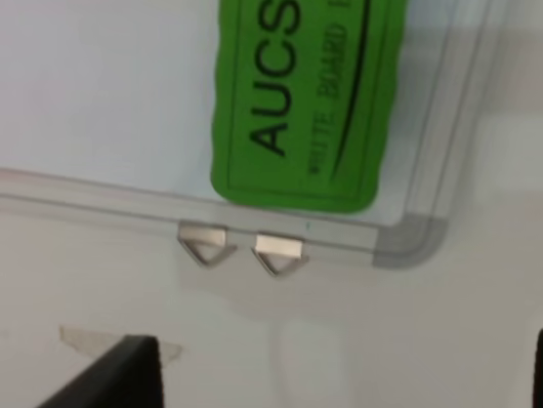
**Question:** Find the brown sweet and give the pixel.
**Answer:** There isn't a brown sweet in this view.

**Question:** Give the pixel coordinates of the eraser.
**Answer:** 301,82

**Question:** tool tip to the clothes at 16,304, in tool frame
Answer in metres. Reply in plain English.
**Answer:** This photo doesn't show any clothes.

